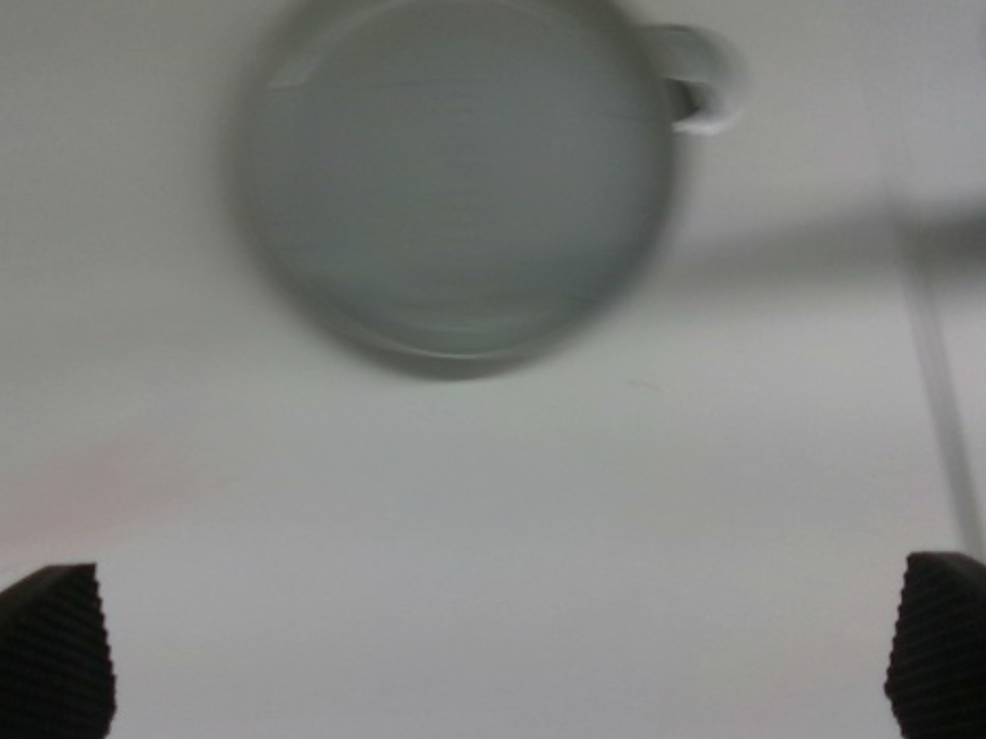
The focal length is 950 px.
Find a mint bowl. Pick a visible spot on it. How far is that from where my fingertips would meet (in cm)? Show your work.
Where the fingertips would meet: at (511, 636), depth: about 11.9 cm
Mint bowl: at (454, 174), depth: about 40.7 cm
Ahead = object depth - fingertip depth = 40.7 - 11.9 = 28.8 cm
Right of the fingertips: about -0.6 cm
Down from the fingertips: about -11.9 cm
Straight-line distance = sqrt(ahead^2 + right^2 + down^2) = sqrt(28.8^2 + (-0.6)^2 + (-11.9)^2) = 31.2 cm
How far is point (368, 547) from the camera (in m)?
0.363
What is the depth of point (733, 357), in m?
0.406
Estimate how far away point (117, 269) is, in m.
0.378
